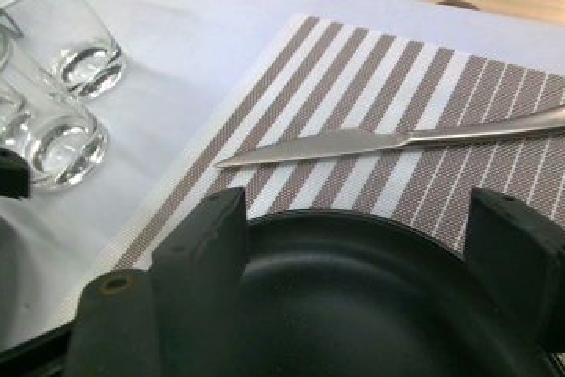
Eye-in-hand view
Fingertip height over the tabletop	7.9 cm
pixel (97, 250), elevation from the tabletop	0.0 cm
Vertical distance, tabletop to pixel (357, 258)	1.5 cm
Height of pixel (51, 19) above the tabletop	3.8 cm
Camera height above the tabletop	18.2 cm
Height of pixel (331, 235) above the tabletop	2.1 cm
